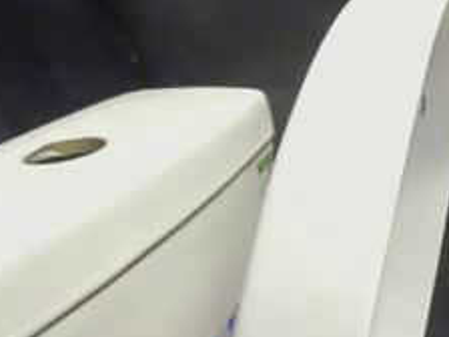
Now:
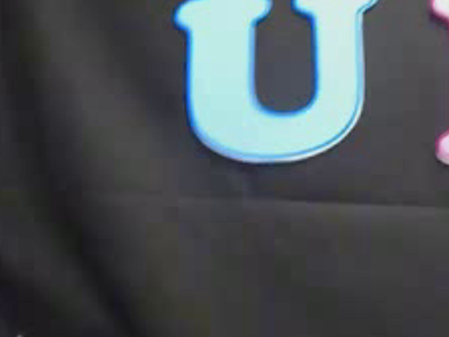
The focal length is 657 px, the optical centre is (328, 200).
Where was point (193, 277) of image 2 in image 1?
out of view
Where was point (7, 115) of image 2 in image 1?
out of view
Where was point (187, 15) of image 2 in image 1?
out of view
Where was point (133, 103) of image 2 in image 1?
out of view
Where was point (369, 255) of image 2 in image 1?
out of view
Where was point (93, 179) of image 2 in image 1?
out of view
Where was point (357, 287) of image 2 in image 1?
out of view
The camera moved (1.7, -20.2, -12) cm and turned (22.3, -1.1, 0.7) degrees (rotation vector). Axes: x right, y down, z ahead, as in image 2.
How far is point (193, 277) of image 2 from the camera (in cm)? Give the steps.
In image 1: out of view, so can't triangulate
Depth by eye ≈ 98.2 cm
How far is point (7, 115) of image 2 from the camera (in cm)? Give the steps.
In image 1: out of view, so can't triangulate
Depth by eye ≈ 108.4 cm
